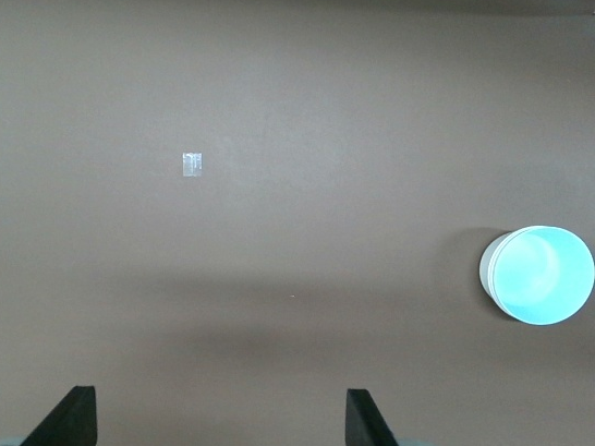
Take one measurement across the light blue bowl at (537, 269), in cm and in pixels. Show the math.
Physical size ≈ 12.3 cm
Edge pixels: (537, 226), (537, 324)
Size in pixels = 324 - 226 = 98 px
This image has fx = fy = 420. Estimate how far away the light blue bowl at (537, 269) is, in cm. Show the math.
Depth = focal length * physical size / size in pixels = 420 * 12.3 / 98 = 52.7 cm
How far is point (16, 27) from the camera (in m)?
0.545
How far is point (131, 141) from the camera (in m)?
0.555
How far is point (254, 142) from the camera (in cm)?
55.1
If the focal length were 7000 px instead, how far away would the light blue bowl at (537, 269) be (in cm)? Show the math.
Depth = focal length * physical size / size in pixels = 7000 * 12.3 / 98 = 878.6 cm
